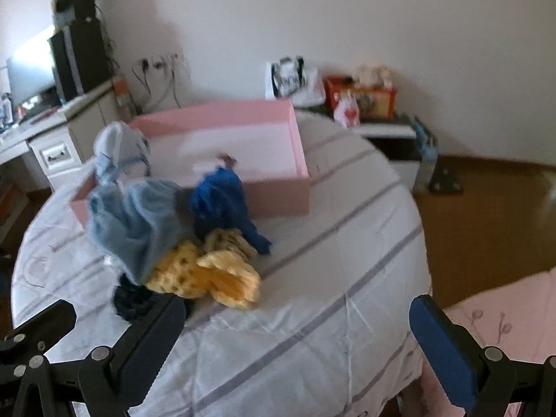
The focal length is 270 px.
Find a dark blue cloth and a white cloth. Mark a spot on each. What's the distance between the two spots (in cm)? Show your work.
Dark blue cloth: at (217, 200), depth ≈ 21.4 cm
White cloth: at (280, 386), depth ≈ 16.0 cm
Difference across the image ≈ 14.2 cm
Depth difference = 21.4 - 16.0 = 5.4 cm
Distance = sqrt(difference across the image^2 + depth difference^2) = sqrt(14.2^2 + 5.4^2) = 15.2 cm
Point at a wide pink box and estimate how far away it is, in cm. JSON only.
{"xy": [258, 133], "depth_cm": 42.6}
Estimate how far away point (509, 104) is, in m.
1.411
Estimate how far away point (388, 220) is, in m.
0.277
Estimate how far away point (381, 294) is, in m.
0.213
